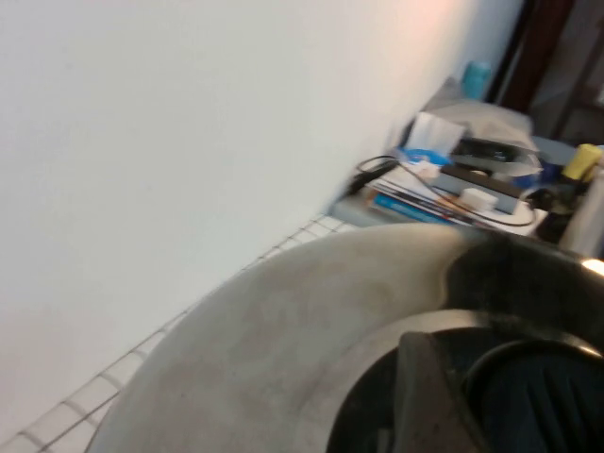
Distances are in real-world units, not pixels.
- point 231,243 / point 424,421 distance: 749 mm
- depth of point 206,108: 630 mm
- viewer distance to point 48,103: 436 mm
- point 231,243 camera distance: 819 mm
